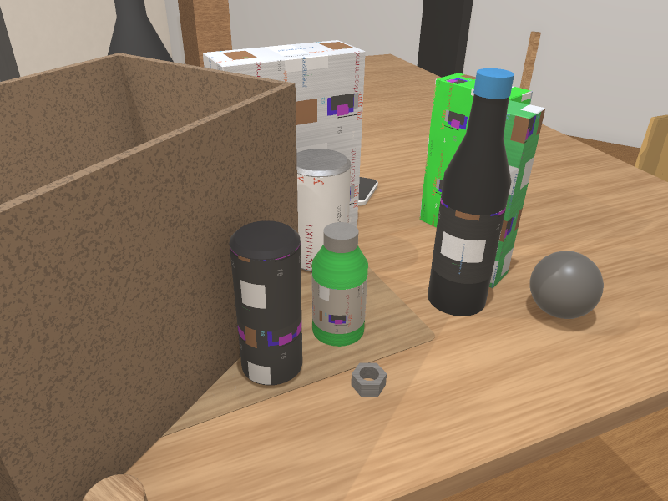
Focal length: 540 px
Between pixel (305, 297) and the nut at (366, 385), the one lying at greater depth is pixel (305, 297).
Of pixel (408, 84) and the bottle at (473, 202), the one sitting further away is pixel (408, 84).
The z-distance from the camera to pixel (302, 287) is 57.7 centimeters.
